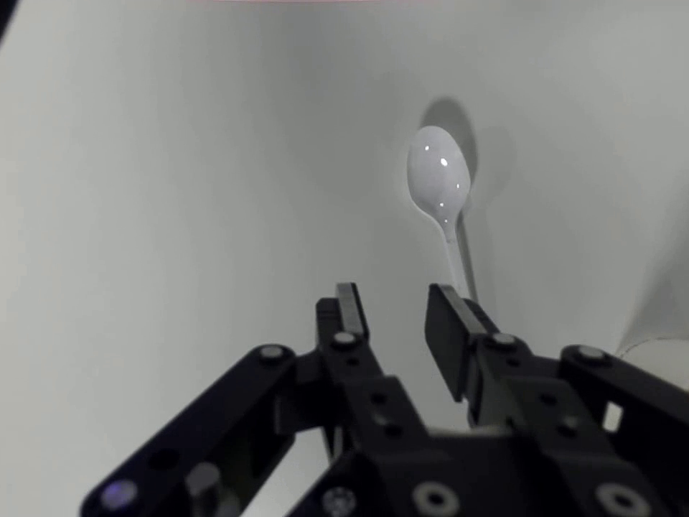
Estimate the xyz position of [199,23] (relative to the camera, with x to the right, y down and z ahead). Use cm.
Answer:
(-9.7, -15.8, 32.2)

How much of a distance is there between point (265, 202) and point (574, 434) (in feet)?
0.85

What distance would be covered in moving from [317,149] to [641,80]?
0.19m

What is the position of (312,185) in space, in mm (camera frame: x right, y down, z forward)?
(-21, -47, 318)

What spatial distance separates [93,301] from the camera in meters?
0.34

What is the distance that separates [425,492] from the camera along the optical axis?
0.237ft

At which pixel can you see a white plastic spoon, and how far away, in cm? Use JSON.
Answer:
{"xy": [439, 177], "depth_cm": 31.0}

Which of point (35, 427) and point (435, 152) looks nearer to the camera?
point (435, 152)

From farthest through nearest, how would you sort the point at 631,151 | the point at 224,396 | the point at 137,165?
the point at 137,165
the point at 631,151
the point at 224,396

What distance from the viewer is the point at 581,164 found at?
0.30 m

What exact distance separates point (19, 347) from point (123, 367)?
0.09 m

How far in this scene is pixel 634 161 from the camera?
29.7 cm

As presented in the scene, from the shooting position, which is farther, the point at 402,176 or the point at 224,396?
the point at 402,176

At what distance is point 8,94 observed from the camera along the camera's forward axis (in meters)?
0.34

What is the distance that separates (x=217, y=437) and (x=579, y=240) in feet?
0.89

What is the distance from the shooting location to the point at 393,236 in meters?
0.31

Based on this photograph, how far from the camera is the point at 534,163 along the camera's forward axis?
30.3 centimetres

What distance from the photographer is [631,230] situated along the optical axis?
0.30 metres
